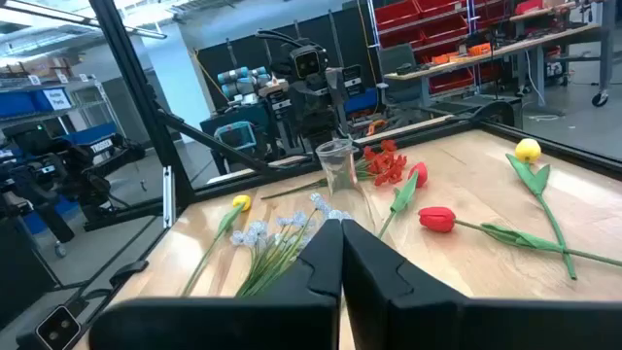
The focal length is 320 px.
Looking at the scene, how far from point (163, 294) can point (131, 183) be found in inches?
204.08

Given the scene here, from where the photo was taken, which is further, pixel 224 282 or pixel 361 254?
pixel 224 282

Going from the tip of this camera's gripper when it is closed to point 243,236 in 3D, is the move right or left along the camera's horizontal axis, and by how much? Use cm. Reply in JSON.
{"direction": "left", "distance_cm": 12.6}

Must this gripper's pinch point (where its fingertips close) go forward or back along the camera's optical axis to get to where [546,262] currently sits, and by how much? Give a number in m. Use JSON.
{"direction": "forward", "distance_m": 0.206}

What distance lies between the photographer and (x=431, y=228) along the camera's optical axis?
41.9cm

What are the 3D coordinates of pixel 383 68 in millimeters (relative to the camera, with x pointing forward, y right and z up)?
(4201, 946, 1453)

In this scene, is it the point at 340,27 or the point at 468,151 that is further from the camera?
the point at 340,27

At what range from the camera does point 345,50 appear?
14.689ft

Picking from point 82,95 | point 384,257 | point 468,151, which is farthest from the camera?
point 82,95

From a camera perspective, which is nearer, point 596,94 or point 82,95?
point 596,94

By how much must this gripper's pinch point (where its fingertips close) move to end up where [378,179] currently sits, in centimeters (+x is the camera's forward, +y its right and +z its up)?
(48.3, 11.3, 1.4)

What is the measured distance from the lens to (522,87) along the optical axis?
377.1 cm

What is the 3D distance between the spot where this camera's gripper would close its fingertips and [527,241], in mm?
318

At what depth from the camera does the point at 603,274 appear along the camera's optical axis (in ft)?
0.935

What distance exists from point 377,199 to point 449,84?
4168mm

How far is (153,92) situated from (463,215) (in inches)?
26.62

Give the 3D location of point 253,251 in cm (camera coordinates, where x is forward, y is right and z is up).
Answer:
(48.6, -9.2, -11.4)

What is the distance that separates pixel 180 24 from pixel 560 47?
507.2 cm

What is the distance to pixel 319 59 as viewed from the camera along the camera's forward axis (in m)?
0.577

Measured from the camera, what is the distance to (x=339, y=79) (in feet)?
1.855

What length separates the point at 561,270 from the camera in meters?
0.301

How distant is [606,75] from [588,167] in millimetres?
3680

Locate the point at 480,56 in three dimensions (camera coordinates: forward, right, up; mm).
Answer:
(2979, 1601, 1147)

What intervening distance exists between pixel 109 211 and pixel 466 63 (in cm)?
316.0

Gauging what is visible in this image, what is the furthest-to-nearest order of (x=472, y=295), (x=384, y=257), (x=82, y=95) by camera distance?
(x=82, y=95)
(x=472, y=295)
(x=384, y=257)

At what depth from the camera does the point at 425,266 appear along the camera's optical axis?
0.356 meters

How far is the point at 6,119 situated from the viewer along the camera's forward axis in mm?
3290
